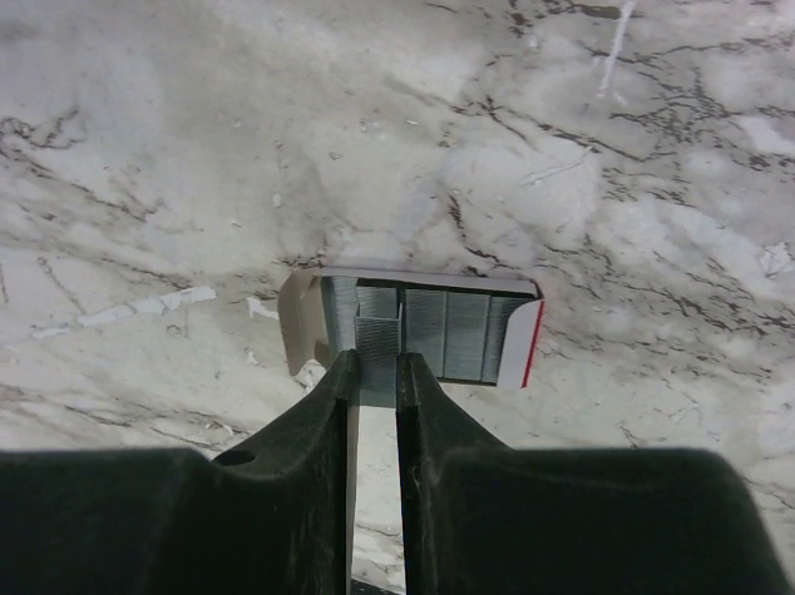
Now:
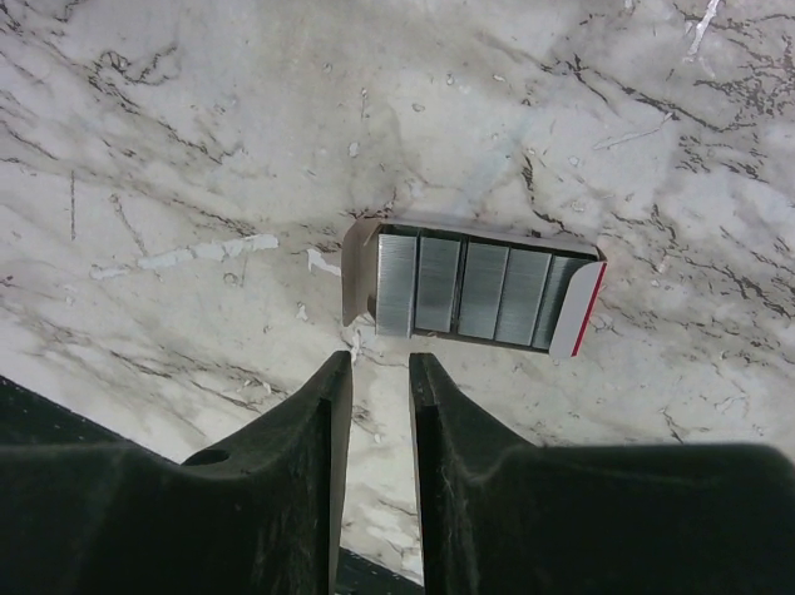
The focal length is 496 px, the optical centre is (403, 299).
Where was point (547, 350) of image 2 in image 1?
[495, 384]
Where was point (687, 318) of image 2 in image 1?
[632, 339]
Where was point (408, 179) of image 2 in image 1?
[336, 225]
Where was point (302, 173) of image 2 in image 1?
[229, 226]
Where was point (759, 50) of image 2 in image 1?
[669, 82]
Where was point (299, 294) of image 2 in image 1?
[245, 341]
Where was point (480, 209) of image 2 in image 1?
[413, 250]
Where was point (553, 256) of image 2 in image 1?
[491, 297]
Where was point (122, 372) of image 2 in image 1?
[80, 424]
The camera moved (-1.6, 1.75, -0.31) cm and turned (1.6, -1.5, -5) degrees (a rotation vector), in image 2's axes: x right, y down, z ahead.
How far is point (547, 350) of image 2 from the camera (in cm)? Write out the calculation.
Same point in image 1: (495, 384)
Lens distortion: small
Corrected for the turn = (495, 384) rotated by (-1.6, 1.5, 5) degrees = (501, 407)
Parallax in y = 407 - 350 = 57 px
Pixels from centre = 407 - 299 = 108 px
Depth = (focal length * move down - pixels from centre * move ahead) / parallax = (496 * 1.75 - 108 * (-0.31)) / 57 = (868 - (-33.48)) / 57 = 901.48 / 57 = 15.8 cm
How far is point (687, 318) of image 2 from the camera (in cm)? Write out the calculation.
Same point in image 1: (632, 339)
Lens distortion: small
Corrected for the turn = (632, 339) rotated by (-1.6, 1.5, 5) degrees = (644, 374)
Parallax in y = 374 - 318 = 56 px
Pixels from centre = 374 - 299 = 75 px
Depth = (focal length * move down - pixels from centre * move ahead) / parallax = (496 * 1.75 - 75 * (-0.31)) / 56 = (868 - (-23.25)) / 56 = 891.25 / 56 = 15.9 cm
